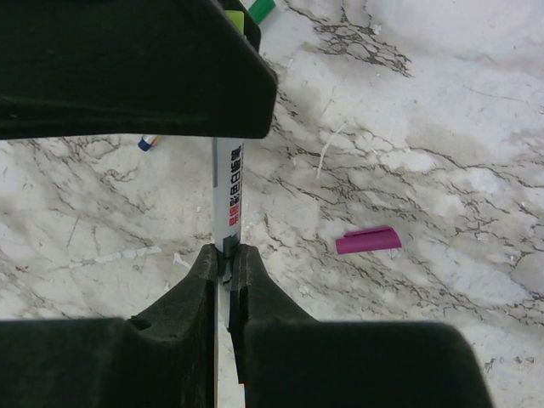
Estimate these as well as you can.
Which object has the greater depth, point <7, 165> or point <202, 93>?
point <7, 165>
I want to know how far point <393, 121> is from the camera. [mm] No need to be exact.
about 249 millimeters
Where along the depth axis is point <412, 110>, counting from the camera (mm)? No need to be exact.
about 246 millimeters
How do point <361, 276> and point <223, 50> compare, which is closer to the camera?
point <223, 50>
